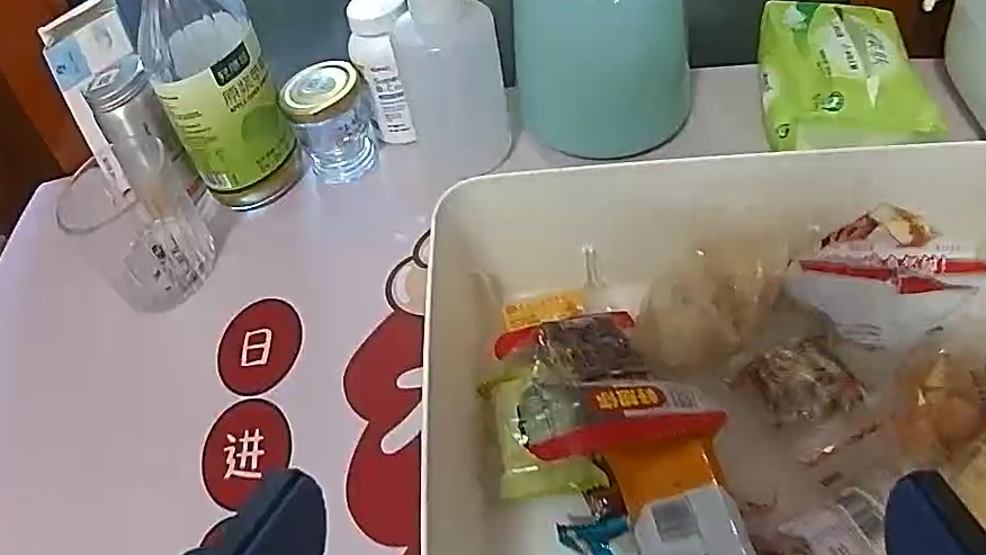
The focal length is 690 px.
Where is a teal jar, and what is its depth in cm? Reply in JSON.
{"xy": [601, 43], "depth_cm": 36.8}
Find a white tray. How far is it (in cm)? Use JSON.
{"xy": [455, 500], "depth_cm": 24.6}
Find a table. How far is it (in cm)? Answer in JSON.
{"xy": [73, 421], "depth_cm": 33.0}
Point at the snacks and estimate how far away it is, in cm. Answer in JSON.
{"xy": [692, 421], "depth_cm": 28.4}
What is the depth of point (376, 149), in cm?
44.4
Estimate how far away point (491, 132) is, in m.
0.421
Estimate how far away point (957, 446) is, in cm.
27.1
